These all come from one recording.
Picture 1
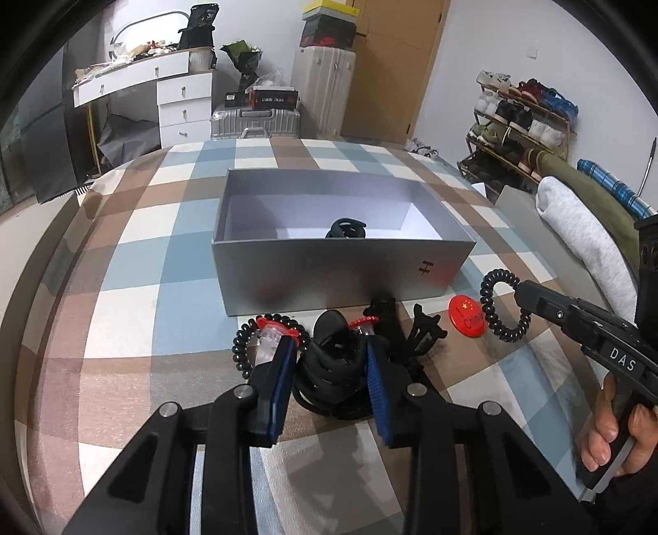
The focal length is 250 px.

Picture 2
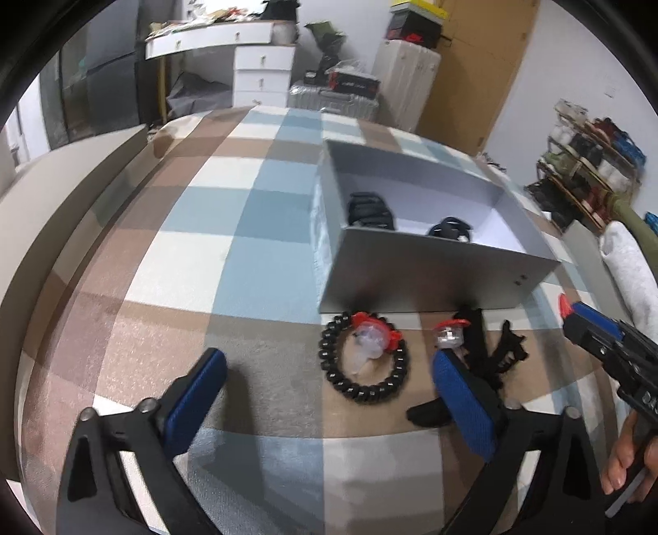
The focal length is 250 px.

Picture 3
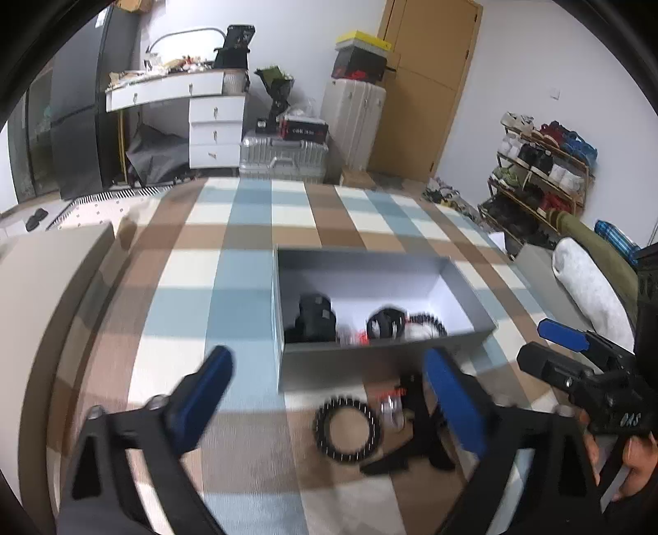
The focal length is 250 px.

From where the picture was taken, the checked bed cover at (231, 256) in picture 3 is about eleven inches away.
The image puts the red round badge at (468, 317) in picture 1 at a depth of eight inches.
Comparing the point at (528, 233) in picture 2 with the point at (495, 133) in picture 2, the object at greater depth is the point at (495, 133) in picture 2.
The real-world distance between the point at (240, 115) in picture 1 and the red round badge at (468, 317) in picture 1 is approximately fifty-three inches.
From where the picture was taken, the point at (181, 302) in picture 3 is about nine inches away.
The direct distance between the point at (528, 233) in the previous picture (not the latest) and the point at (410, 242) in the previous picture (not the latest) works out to six inches.
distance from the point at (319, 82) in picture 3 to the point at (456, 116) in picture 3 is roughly fifty-three inches
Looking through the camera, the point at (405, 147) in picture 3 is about seventy-nine inches away.
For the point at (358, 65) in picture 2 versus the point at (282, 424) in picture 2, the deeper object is the point at (358, 65) in picture 2.
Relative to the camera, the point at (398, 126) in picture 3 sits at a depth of seventy-three inches.
